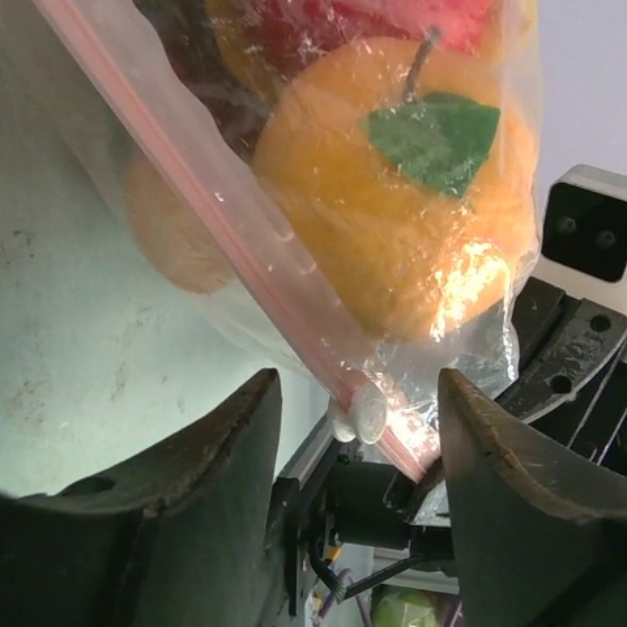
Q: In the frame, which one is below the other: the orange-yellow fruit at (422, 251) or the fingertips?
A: The fingertips.
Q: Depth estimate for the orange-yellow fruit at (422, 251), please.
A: 0.134 meters.
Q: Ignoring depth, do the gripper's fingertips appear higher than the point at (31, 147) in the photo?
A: No.
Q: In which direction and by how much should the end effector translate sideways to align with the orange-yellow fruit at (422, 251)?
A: 0.016 meters to the right.
